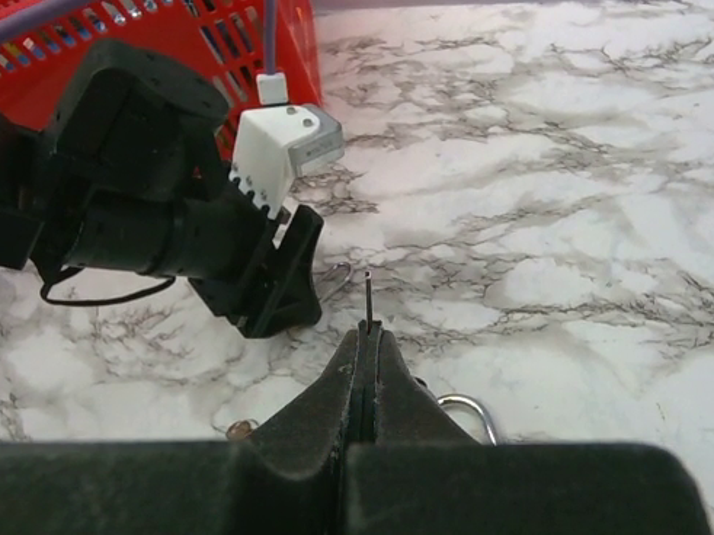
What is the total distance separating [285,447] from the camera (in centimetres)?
7.8

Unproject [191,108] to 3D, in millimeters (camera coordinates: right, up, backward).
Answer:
(-82, 79, -288)

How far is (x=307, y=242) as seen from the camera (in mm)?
388

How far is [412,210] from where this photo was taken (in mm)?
512

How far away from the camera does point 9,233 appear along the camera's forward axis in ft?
0.933

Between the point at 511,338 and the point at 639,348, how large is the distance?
85mm

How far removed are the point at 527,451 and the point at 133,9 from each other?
0.553 m

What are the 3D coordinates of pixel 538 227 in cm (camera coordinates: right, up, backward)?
(14.7, 3.2, -45.2)

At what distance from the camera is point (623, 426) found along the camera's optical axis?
0.341 m

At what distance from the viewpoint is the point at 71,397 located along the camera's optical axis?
525 mm

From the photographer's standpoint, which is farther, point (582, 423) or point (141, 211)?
point (582, 423)

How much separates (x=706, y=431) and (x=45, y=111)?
0.605 meters

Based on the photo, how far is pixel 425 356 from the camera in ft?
1.380

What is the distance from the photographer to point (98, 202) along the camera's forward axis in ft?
1.005

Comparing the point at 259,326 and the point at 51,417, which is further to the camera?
the point at 51,417

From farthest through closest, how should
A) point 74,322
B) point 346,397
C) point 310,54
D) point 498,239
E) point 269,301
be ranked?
1. point 310,54
2. point 74,322
3. point 498,239
4. point 269,301
5. point 346,397

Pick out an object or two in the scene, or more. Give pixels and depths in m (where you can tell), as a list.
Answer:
- tiny key (367, 297): 0.459 m
- red plastic mesh basket (144, 25)
- white marble tabletop (624, 178): 0.451 m

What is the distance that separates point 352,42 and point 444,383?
1.599 ft
